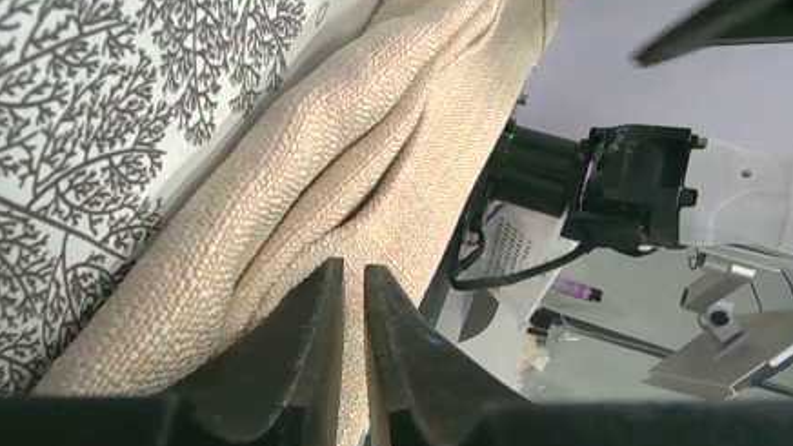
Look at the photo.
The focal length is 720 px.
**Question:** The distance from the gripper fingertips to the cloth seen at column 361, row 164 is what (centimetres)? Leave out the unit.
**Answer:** 3.0

